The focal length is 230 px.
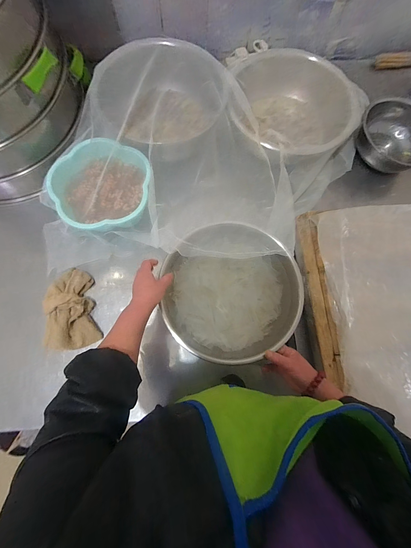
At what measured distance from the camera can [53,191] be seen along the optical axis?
591 mm

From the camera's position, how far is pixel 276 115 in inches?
30.96

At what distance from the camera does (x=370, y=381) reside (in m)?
0.531

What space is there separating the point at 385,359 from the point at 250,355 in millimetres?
324

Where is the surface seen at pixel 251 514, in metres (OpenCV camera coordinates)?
(0.034, 0.179, 0.170)

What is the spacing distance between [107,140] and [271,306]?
2.131 feet

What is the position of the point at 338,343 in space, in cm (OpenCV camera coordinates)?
(32.2, 16.9, 55.1)

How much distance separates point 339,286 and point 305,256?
4.46 inches

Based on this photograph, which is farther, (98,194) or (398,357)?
(98,194)

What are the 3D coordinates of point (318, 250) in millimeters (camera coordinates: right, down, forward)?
(302, -64, 610)

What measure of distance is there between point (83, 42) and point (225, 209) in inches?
32.22

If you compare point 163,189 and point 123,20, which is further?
point 123,20

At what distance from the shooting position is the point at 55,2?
690 mm

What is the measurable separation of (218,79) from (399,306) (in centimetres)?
78.3

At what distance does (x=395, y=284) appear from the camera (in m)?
0.585

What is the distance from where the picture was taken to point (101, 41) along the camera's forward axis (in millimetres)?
799

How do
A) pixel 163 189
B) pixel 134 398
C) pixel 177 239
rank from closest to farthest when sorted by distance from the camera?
pixel 134 398 → pixel 177 239 → pixel 163 189

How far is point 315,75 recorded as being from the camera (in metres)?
0.705

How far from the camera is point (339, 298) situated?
56.0cm

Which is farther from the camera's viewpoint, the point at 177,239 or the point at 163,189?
the point at 163,189

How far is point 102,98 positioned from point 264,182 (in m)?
0.512

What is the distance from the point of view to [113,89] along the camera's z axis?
65.2 centimetres

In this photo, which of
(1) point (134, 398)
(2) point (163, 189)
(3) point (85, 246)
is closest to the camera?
(1) point (134, 398)
